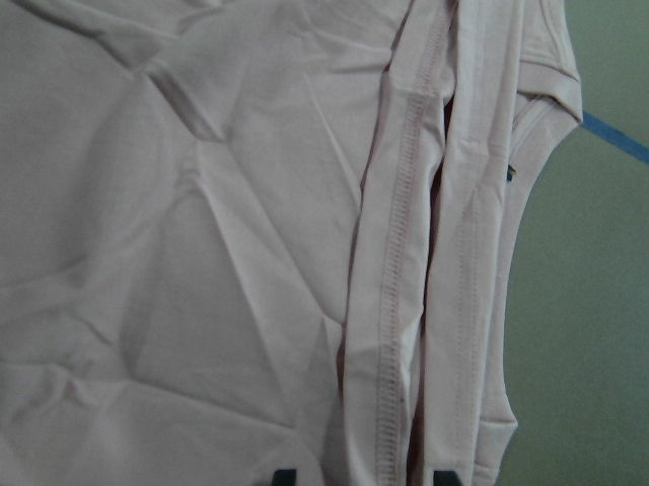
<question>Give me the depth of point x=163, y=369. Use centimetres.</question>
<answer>Around 15.3 centimetres.</answer>
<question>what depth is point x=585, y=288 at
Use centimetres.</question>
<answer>Around 22.0 centimetres.</answer>
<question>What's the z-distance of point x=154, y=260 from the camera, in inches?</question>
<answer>Around 6.3 inches.</answer>
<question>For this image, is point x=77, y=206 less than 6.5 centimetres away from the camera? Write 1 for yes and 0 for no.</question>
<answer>0</answer>
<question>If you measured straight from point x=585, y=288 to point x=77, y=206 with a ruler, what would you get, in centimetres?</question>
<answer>Around 21.7 centimetres.</answer>
